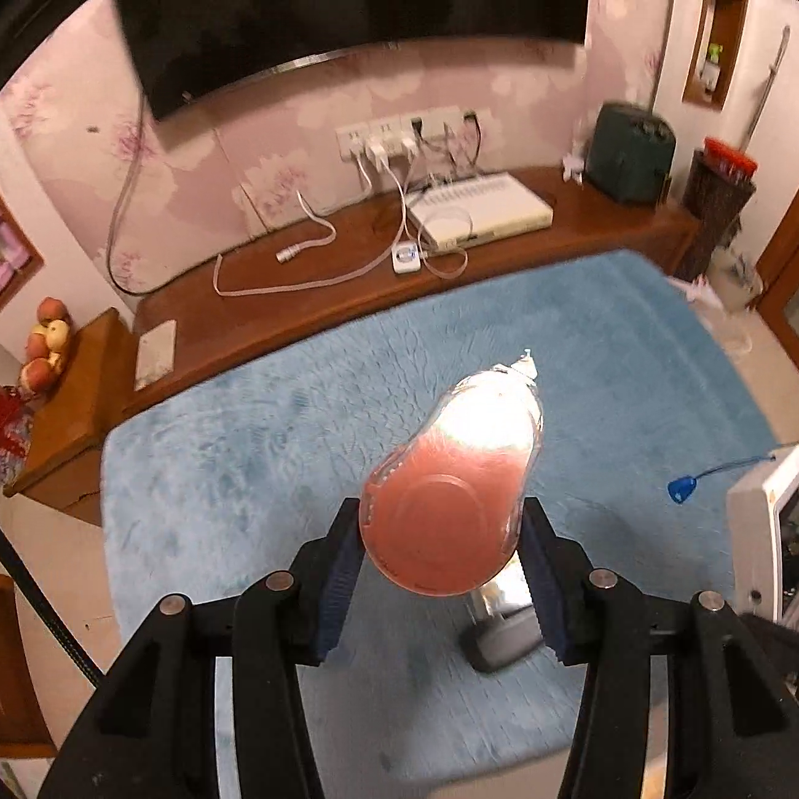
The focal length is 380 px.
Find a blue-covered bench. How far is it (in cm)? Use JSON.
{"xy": [253, 466], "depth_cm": 28.1}
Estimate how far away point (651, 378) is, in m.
0.304
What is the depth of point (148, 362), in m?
0.722
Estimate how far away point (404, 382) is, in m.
0.310
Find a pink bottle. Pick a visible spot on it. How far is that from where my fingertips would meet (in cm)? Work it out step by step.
Where the fingertips would meet: at (437, 510), depth ≈ 13.1 cm
Pink bottle: at (456, 492), depth ≈ 10.4 cm
Ahead = object depth − fingertip depth = 10.4 − 13.1 = -2.7 cm
Right of the fingertips ≈ 0.5 cm
Down from the fingertips ≈ -1.2 cm
Straight-line distance = √(ahead² + right² + down²) = √((-2.7)² + 0.5² + (-1.2)²) = 3.0 cm
